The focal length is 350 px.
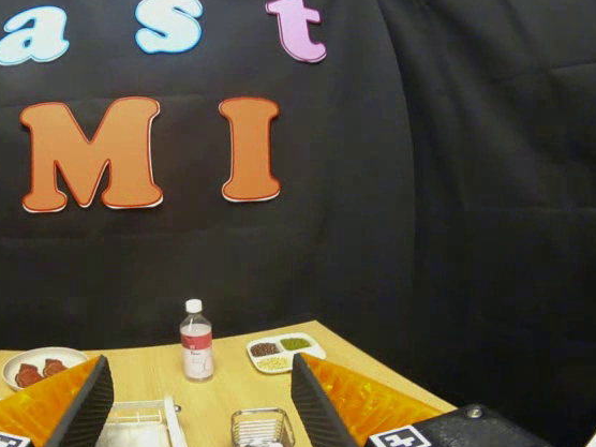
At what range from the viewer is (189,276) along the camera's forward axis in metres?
0.817

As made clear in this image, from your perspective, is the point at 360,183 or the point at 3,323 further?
the point at 360,183

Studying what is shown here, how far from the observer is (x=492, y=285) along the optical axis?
2.645ft

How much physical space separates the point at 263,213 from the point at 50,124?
59.0 centimetres

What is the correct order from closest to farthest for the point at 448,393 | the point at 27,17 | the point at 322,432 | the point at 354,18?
1. the point at 322,432
2. the point at 27,17
3. the point at 448,393
4. the point at 354,18

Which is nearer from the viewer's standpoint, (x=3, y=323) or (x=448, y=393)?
(x=3, y=323)

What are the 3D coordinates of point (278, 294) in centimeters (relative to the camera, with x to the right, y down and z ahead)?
(-4.7, 21.5, 92.1)

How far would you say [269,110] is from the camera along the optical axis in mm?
876

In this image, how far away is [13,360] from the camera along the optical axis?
48.3 cm

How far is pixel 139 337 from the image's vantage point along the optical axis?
30.33 inches

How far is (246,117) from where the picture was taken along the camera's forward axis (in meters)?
0.851

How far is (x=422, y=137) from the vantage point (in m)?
0.959

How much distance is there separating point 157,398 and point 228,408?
129 millimetres

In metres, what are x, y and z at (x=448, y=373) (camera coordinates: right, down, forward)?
(0.480, 0.491, 0.884)

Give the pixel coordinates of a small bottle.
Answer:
(197,341)

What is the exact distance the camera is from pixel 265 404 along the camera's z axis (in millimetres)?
510

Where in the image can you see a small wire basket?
(263, 445)

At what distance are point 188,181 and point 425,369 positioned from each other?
0.929 meters

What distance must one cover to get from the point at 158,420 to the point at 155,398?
0.077 m
